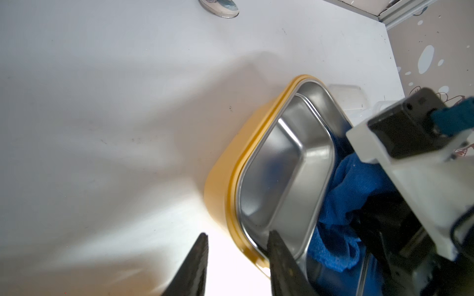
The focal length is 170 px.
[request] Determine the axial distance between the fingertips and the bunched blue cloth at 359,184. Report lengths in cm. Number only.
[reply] 4.5
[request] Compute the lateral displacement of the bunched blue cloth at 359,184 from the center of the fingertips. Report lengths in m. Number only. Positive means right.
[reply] +0.101
